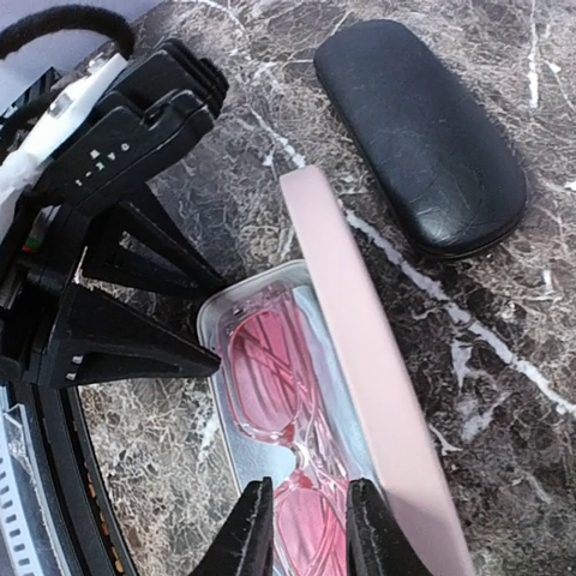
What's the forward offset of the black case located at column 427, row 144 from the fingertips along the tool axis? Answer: 11.2 cm.
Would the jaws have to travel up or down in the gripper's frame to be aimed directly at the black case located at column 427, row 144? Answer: Up.
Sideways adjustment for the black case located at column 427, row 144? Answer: 5.0 cm right.
